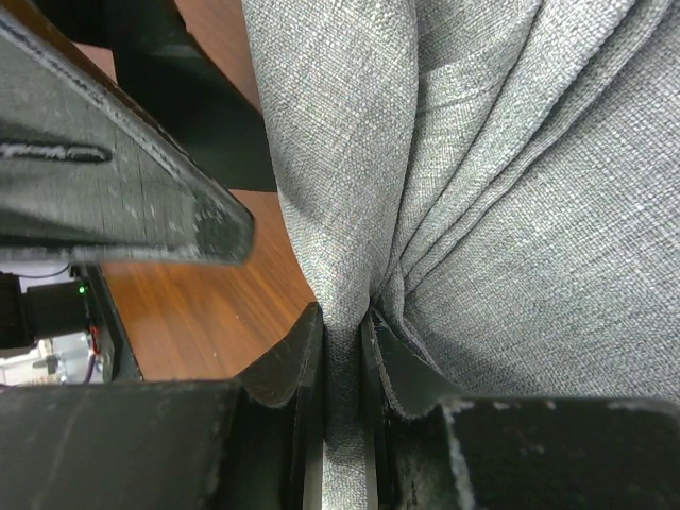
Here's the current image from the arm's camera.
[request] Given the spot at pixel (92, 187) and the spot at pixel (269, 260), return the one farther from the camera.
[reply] spot at pixel (269, 260)
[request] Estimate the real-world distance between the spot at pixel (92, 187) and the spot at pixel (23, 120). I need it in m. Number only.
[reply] 0.017
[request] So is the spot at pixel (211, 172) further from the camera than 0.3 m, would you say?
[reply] no
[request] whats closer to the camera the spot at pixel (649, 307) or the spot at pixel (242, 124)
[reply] spot at pixel (649, 307)
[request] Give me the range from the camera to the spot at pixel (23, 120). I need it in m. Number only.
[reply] 0.083
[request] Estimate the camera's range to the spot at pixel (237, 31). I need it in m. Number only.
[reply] 0.202
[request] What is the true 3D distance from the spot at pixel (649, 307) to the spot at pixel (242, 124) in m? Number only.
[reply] 0.142
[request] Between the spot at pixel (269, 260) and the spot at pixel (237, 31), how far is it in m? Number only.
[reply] 0.113
